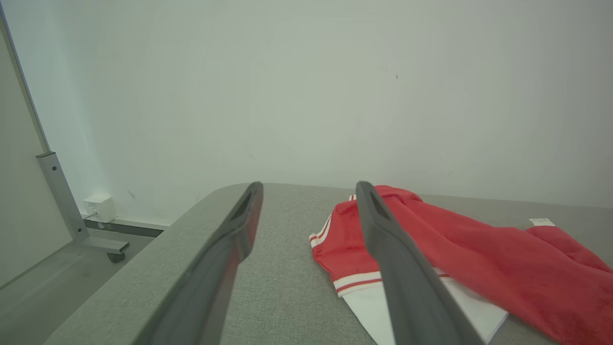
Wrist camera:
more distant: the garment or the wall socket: wall socket
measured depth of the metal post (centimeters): 66.7
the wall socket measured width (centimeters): 10.1
